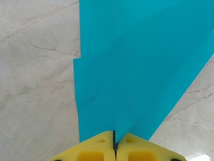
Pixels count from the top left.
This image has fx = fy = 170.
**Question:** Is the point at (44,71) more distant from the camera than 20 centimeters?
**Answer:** no

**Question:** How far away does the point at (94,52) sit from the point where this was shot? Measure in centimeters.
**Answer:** 11.3

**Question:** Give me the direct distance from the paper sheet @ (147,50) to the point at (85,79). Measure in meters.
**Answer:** 0.046

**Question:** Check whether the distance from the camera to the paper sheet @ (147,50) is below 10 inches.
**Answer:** yes

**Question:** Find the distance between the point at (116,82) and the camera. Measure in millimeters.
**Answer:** 111

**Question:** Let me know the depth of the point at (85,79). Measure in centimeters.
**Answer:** 11.1

